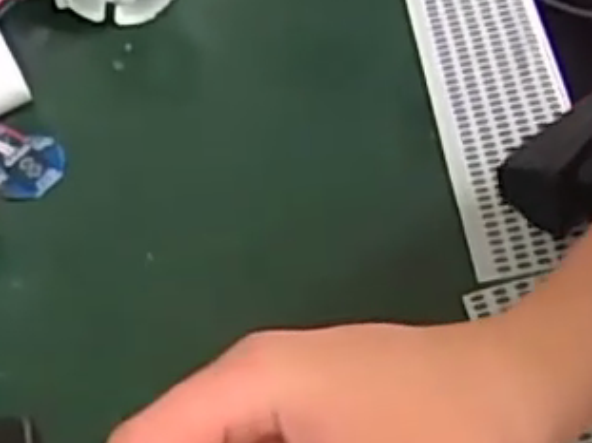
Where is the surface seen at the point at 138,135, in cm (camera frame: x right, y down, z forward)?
(-6.8, -3.7, 51.0)

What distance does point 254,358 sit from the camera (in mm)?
309

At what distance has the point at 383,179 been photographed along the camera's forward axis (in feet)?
1.539

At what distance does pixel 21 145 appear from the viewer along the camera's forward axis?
19.86 inches

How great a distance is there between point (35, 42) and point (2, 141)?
0.098 metres

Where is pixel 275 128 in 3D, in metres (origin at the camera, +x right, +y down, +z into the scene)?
(-0.009, -0.041, 0.503)

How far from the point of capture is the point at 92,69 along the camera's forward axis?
54.3cm

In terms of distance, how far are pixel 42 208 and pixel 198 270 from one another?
7.8 centimetres

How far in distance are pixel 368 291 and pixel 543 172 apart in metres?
0.084

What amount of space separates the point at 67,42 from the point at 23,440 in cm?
21.5

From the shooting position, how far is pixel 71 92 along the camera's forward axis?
1.749 ft

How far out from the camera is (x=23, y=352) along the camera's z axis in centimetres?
44.4

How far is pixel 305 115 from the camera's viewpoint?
0.504 m

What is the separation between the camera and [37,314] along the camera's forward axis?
0.457 meters

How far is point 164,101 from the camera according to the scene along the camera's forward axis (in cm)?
52.0

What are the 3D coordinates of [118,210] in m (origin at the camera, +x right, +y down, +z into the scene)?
(-0.072, -0.005, 0.484)

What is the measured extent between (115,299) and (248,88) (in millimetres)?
121
